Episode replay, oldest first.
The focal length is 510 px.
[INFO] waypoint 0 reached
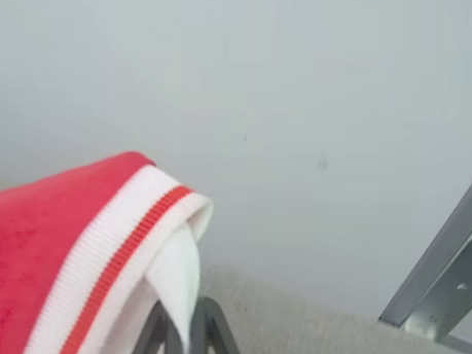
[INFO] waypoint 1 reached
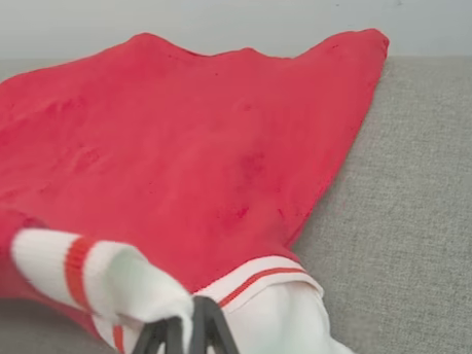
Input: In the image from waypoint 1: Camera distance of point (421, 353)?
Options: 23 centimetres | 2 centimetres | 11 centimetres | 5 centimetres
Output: 23 centimetres
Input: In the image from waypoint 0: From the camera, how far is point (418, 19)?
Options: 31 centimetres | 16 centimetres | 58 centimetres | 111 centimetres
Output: 31 centimetres
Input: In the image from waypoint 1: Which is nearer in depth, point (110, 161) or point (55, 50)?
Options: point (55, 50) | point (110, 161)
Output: point (110, 161)
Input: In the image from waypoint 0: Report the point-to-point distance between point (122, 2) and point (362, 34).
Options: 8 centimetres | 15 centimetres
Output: 15 centimetres
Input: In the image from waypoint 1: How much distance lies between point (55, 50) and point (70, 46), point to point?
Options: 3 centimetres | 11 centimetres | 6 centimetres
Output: 3 centimetres
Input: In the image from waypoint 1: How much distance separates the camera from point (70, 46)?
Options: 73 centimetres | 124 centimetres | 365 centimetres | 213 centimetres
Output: 73 centimetres
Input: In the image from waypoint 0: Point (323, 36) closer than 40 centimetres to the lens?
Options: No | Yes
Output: Yes
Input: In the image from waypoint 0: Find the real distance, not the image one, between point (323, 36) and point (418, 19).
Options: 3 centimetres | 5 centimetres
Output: 5 centimetres
